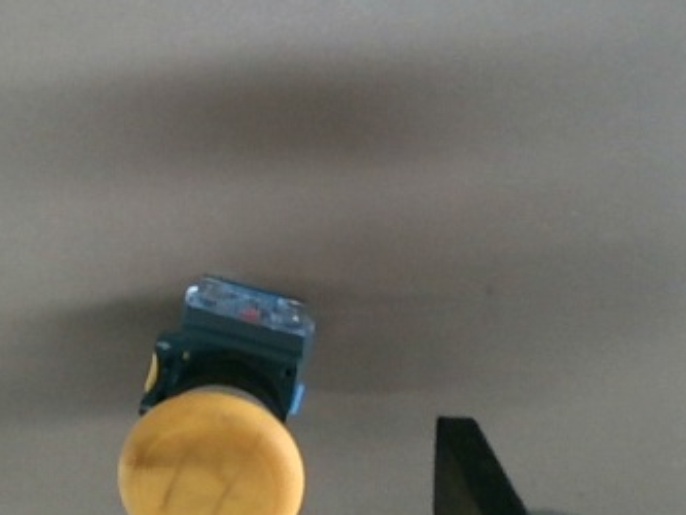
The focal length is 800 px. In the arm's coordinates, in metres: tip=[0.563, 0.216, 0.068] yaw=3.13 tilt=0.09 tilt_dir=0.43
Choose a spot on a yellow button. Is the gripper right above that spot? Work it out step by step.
Yellow button: pixel (211, 474)
Spot straight below the gripper: (208, 437)
Error right in the picture ~ 0.000 m
Error up in the picture ~ -0.008 m
Picture right, in the arm's axes = (cos(yaw), sin(yaw)) = (cos(3.13), sin(3.13)) = (-1.000, 0.012)
Picture up, in the arm's axes = (-sin(yaw), cos(yaw)) = (-0.012, -1.000)
Move = error right * picture right + error up * picture up = 0.000 * (-1.000, 0.012) + (-0.008) * (-0.012, -1.000) = (0.000, 0.008) m
New position = tip + move = (0.563, 0.216) + (0.000, 0.008) = (0.563, 0.224) m
Distance to move = sqrt(0.000**2 + 0.008**2) = 0.008 m
Lined up (within 0.02 m)? 0.008 < 0.02, so yes
